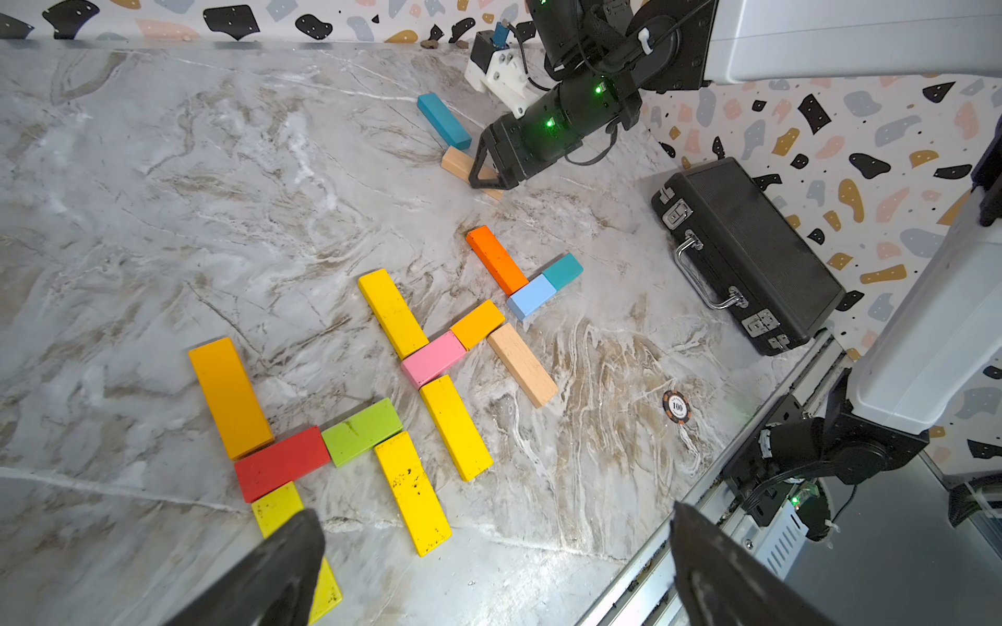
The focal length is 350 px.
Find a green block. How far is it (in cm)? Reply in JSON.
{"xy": [361, 431], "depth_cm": 29.9}
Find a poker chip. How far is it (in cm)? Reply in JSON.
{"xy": [676, 406], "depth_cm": 44.3}
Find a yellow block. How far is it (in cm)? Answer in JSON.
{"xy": [277, 506], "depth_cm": 25.9}
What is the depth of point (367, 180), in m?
0.424
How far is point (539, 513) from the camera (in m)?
0.333
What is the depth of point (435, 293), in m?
0.392
